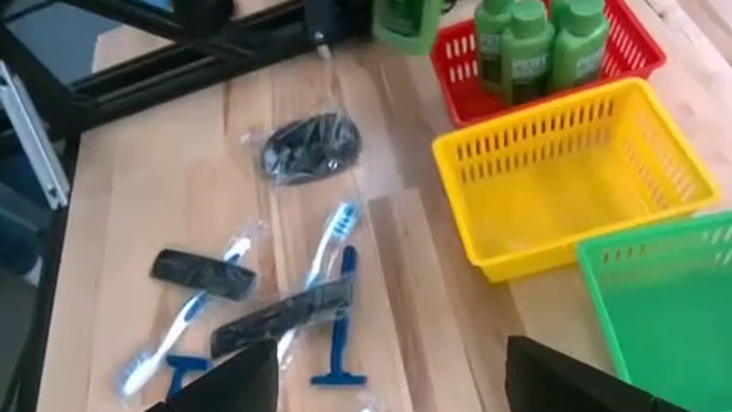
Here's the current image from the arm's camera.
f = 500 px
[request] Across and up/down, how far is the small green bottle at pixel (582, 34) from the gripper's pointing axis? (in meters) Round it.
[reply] right 0.15 meters, up 0.09 meters
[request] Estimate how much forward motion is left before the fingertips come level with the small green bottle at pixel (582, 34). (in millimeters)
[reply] approx. 283 millimeters
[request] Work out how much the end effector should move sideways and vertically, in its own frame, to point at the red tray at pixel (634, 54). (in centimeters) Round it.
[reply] right 20 centimeters, up 8 centimeters
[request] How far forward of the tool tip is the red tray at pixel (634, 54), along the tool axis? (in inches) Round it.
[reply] approx. 12 inches
